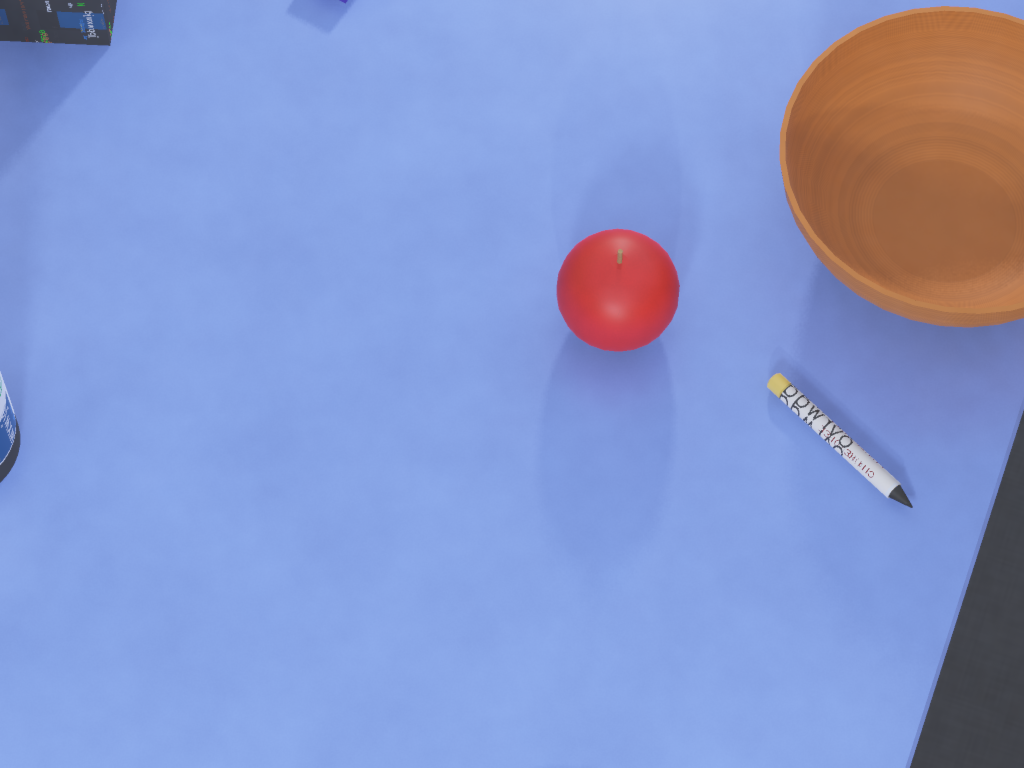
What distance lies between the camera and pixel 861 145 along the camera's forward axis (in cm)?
149.9

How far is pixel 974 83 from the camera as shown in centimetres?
150.1

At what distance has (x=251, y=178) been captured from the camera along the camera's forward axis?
1507 mm

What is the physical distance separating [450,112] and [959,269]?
284mm

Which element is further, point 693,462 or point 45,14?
point 45,14

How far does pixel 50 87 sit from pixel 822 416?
1.493 feet

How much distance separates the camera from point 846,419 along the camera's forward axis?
1438 millimetres

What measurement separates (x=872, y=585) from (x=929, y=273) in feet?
0.588

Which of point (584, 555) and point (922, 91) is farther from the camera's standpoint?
point (922, 91)

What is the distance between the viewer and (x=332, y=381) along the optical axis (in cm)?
144.9

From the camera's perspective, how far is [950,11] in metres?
1.474

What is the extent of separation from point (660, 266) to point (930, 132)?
0.188 m

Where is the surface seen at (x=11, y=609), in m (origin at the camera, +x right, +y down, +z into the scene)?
(-0.245, 0.111, 1.391)

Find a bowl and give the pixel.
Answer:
(916, 164)

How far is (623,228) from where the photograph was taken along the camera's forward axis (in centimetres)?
149.1

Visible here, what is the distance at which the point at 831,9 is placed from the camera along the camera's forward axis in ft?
5.106

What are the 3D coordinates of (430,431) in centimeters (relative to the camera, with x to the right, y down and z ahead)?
(-4.1, 2.4, 143.6)
